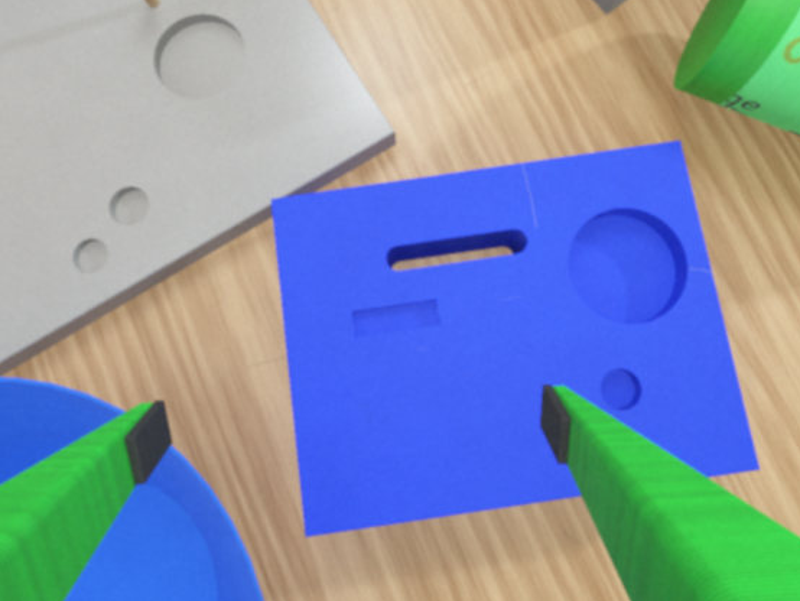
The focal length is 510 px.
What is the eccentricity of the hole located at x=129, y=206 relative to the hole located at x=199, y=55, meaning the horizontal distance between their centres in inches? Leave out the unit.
2.5
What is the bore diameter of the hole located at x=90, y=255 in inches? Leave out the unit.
0.5
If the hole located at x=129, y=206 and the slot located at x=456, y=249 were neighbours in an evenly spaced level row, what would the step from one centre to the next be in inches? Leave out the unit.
4.8
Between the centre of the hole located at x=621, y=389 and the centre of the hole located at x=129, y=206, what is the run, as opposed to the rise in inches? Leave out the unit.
7.2
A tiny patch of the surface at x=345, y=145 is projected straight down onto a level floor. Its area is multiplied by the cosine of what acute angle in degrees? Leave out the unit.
0
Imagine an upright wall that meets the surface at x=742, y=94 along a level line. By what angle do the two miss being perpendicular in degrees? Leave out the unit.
90
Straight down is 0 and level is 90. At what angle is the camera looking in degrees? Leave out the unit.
8
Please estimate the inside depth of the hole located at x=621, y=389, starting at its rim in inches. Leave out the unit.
0.2
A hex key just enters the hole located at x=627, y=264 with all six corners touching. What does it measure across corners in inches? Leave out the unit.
1.5
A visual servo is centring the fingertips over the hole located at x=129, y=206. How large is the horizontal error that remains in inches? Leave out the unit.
4.6
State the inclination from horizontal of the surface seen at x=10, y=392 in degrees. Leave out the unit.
60
